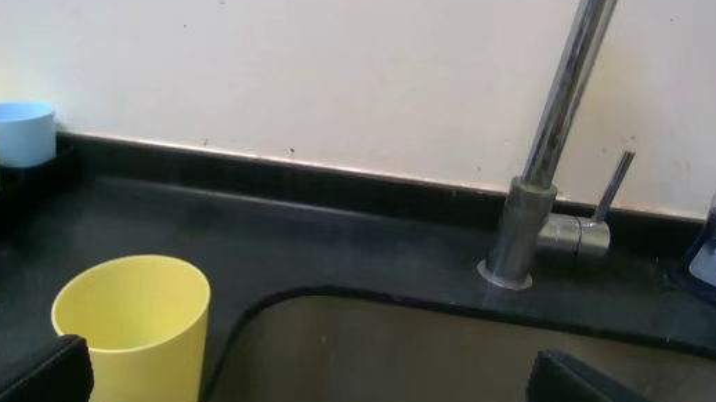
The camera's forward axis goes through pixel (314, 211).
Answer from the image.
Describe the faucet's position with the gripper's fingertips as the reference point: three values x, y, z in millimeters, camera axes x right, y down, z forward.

182, -16, 277

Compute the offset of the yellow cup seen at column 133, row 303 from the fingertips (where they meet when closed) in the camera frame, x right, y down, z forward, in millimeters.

-106, 23, 166

